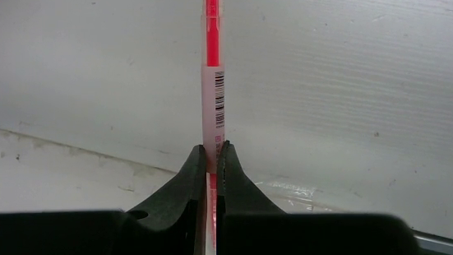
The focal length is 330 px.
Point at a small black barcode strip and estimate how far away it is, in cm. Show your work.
Location: (219, 75)
Edges: (219, 71), (219, 127)
Size in pixels = 127 - 71 = 56 px
Actual size ≈ 2.4 cm
Distance = focal length × actual size / size in pixels = 330 × 2.4 / 56 = 14.1 cm
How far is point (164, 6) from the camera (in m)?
0.29
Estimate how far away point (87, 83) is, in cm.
31.8
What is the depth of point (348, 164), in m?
0.28
